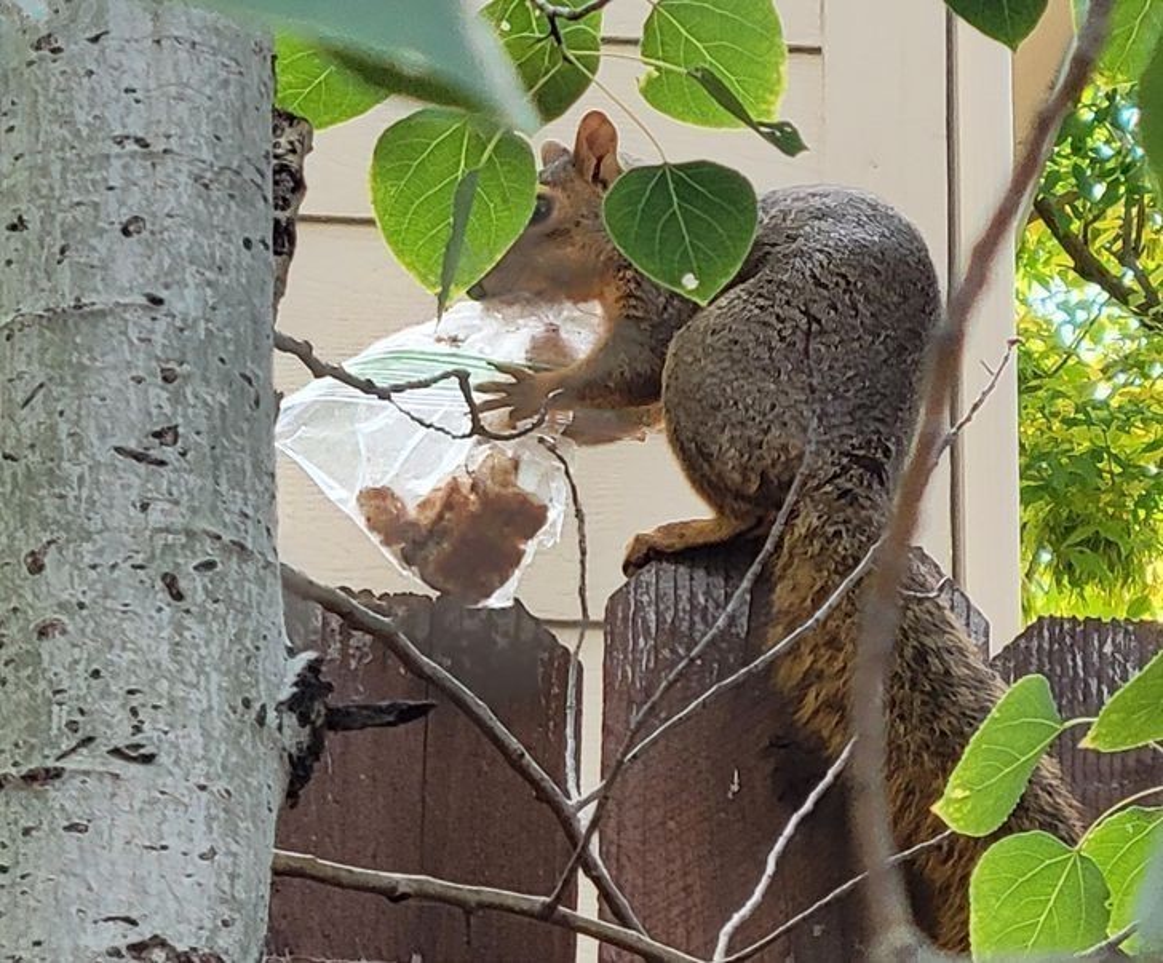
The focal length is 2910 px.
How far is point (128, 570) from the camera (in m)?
0.603
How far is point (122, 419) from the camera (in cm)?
60.6
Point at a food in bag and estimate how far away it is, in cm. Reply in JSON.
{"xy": [438, 471], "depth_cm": 106.2}
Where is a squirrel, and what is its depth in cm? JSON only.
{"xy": [783, 425], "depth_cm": 112.2}
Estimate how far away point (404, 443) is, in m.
1.063
